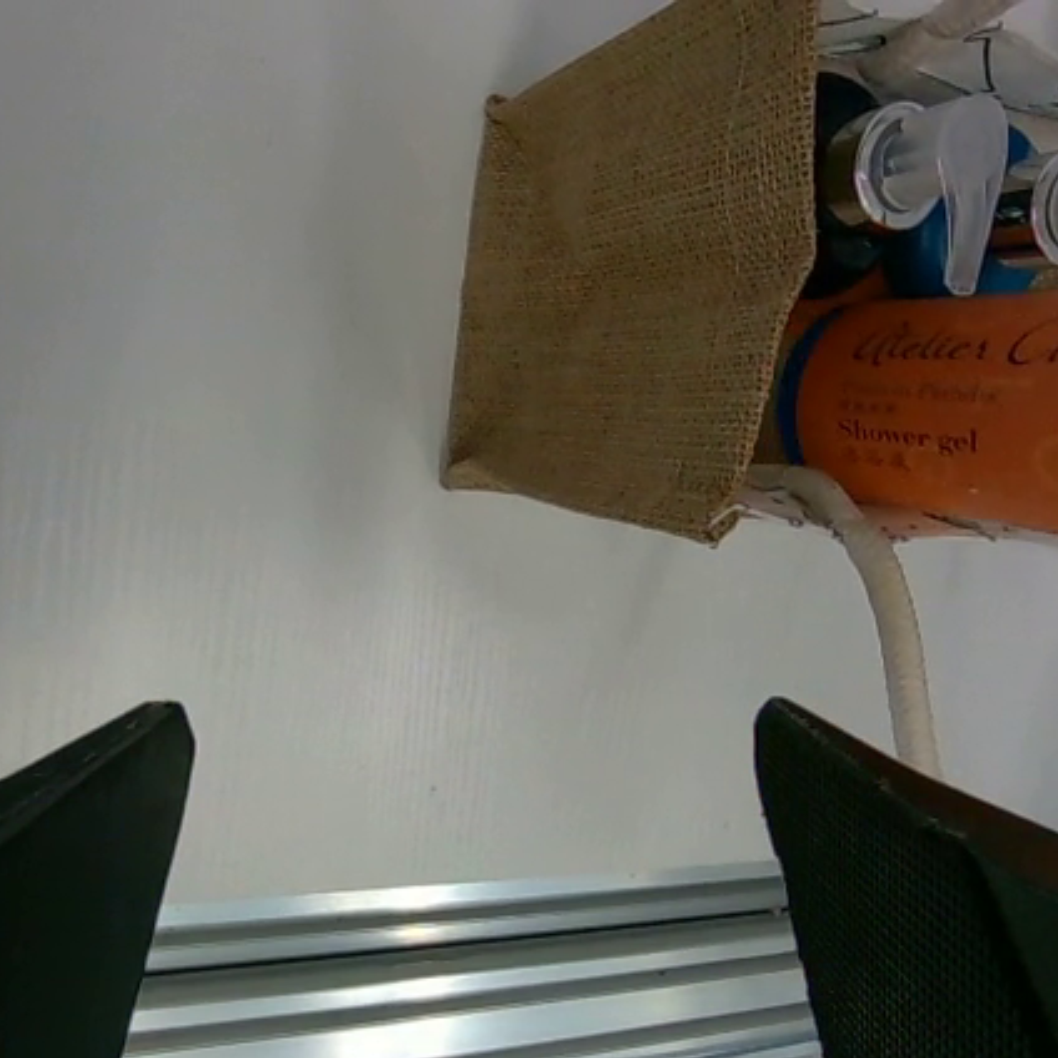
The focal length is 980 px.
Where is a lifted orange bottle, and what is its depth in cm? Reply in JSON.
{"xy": [1044, 412], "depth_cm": 20.0}
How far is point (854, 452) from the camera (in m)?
0.248
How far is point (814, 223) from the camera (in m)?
0.216
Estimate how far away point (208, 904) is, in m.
0.365
